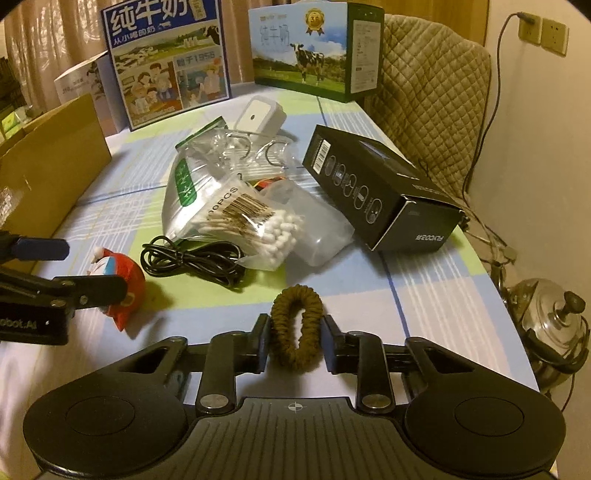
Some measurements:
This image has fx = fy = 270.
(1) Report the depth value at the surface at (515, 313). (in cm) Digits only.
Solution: 34.5
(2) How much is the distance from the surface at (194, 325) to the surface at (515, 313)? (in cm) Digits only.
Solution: 46.9
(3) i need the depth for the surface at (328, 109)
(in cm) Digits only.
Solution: 43.1
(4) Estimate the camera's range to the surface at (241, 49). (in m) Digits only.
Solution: 0.537
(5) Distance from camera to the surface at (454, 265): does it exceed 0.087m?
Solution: Yep
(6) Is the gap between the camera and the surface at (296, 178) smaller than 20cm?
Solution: Nope
